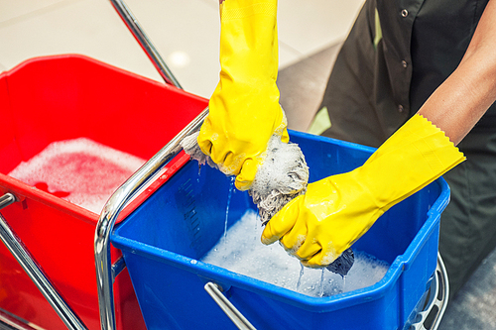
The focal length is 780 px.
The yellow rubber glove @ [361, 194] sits 99.2 centimetres from the camera.
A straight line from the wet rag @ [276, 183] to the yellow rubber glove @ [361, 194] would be 11.3 centimetres long.
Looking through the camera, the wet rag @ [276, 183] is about 102.4 centimetres away.
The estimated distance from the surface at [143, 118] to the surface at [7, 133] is 24.5 centimetres.
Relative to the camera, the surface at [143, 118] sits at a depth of 136.9 centimetres.
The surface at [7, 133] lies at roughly 138.4 centimetres from the camera.
